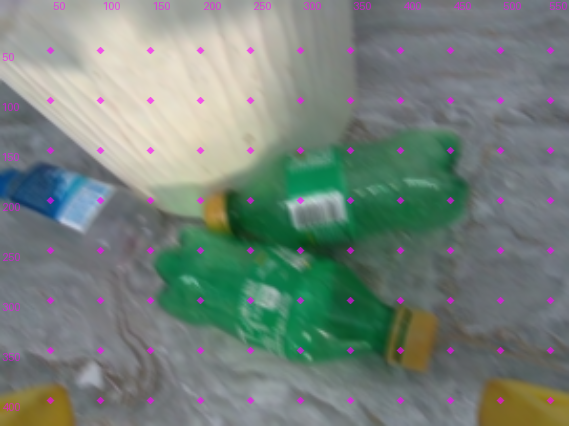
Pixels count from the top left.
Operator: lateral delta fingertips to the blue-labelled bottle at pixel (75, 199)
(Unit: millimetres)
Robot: left 143
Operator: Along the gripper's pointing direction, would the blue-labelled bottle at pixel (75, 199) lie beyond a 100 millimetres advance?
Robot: Yes
